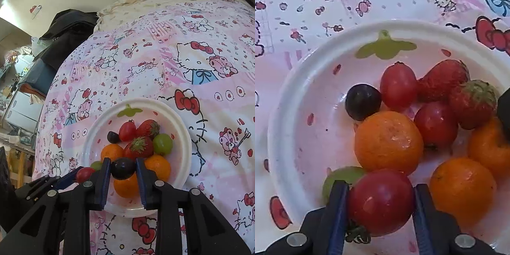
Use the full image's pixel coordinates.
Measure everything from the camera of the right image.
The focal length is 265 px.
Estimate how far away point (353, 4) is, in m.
0.22
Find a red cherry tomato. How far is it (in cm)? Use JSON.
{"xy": [381, 201], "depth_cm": 10.3}
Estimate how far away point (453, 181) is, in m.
0.14
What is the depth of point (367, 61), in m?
0.20
